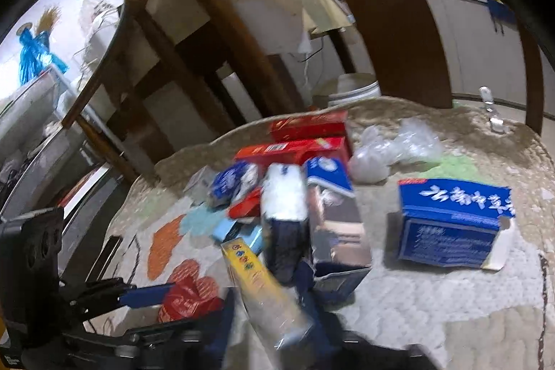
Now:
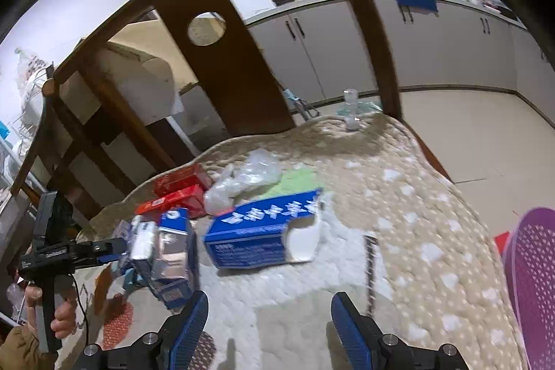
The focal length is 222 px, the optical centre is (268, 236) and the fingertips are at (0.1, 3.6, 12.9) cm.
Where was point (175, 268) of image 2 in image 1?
[351, 247]
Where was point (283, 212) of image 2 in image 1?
[489, 204]
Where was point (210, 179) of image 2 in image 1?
[350, 137]
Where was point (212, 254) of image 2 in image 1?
[404, 237]
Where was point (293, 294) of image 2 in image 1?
[486, 310]
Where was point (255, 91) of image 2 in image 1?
[420, 53]
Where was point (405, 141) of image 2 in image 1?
[548, 163]
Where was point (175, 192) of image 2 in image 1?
[307, 140]
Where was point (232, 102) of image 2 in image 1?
[390, 58]
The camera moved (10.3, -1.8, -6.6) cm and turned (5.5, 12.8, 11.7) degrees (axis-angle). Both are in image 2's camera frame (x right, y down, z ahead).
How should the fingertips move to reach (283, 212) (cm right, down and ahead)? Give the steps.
In image 1: (489, 204)
Lens distortion: too large to triangulate
Depth ≈ 18.6 cm
Right of the camera = (x - centre x) · depth / focal length = (283 - 268) · 18.6 / 222 = 1.3 cm
Down from the camera = (y - centre y) · depth / focal length = (212 - 236) · 18.6 / 222 = -2.0 cm
From the fingertips = (right, down, depth) - fingertips = (1.3, -2.0, 18.6) - (0.1, 3.6, 12.9) = (1.2, -5.6, 5.7) cm
Between the fingers? no
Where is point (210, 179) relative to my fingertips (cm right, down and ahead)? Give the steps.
In image 1: (350, 137)
Lens distortion: too large to triangulate
Depth ≈ 30.2 cm
Right of the camera ≈ -8.3 cm
Down from the camera ≈ -8.1 cm
From the fingertips = (right, down, depth) - fingertips = (-8.3, -8.1, 30.2) - (0.1, 3.6, 12.9) = (-8.4, -11.7, 17.3) cm
Between the fingers? no
